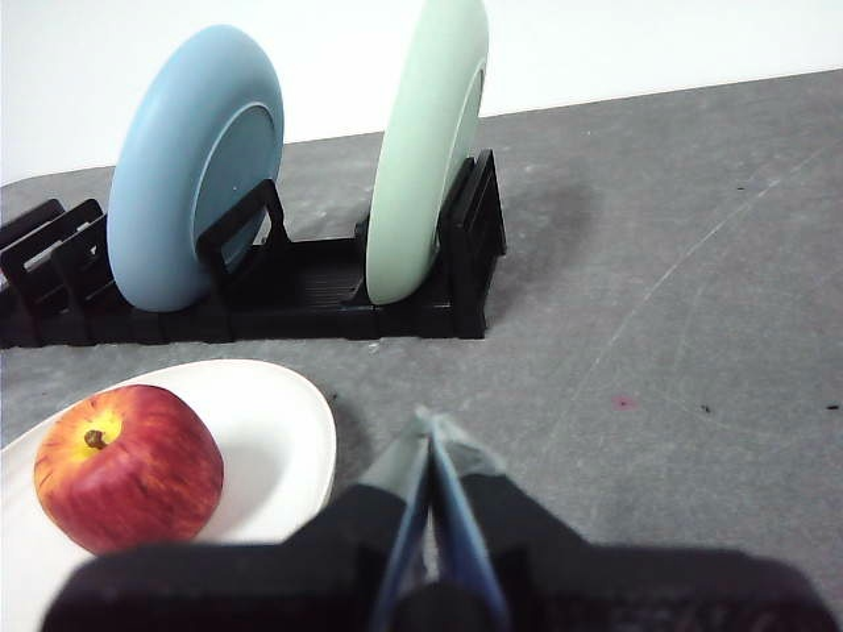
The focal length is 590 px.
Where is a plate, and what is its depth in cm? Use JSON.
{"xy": [206, 132], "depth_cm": 34.2}
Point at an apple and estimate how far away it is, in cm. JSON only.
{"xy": [129, 461], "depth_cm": 23.3}
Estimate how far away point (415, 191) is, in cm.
29.0
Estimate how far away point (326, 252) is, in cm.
48.4
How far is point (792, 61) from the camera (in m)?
0.655
